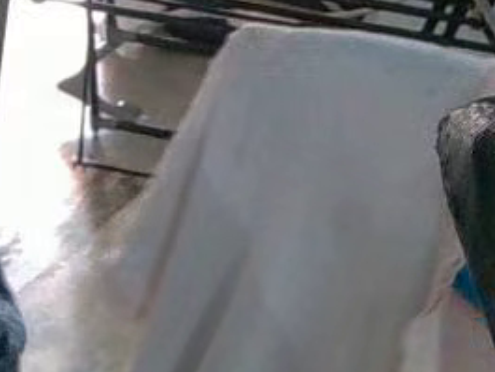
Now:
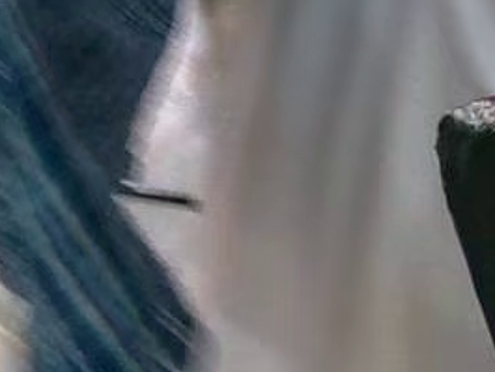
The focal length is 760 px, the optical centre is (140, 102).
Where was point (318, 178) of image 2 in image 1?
out of view
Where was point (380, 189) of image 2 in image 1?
out of view
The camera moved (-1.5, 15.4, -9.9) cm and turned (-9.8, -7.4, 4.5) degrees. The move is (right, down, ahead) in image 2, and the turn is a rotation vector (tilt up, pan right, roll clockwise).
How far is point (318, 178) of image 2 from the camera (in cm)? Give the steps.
In image 1: out of view, so can't triangulate
Depth by eye ≈ 49.7 cm
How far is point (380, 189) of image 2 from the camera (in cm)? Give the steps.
In image 1: out of view, so can't triangulate
Depth by eye ≈ 44.4 cm
